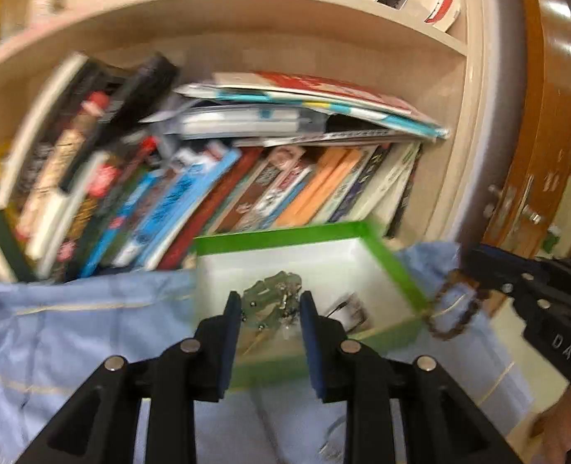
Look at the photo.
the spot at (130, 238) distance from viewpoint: 13.0 inches
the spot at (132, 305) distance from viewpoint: 12.4 inches
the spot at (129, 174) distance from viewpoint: 9.9 inches
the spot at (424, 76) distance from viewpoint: 13.5 inches
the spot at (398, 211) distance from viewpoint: 18.4 inches
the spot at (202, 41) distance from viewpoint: 13.4 inches
